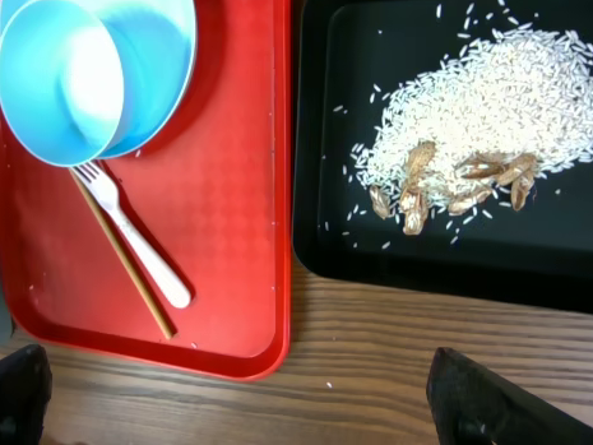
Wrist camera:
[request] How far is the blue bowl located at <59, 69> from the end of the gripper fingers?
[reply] 33.8 centimeters
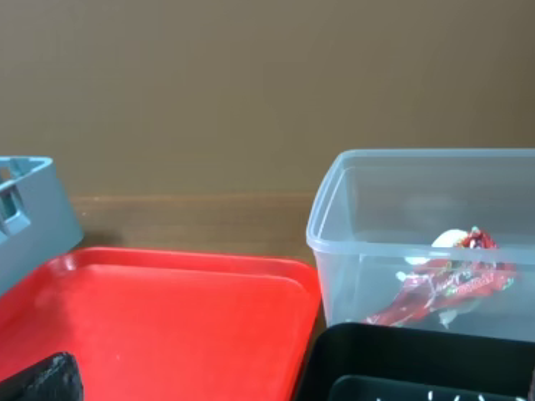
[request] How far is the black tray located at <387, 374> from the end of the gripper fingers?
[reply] 25.5 centimeters
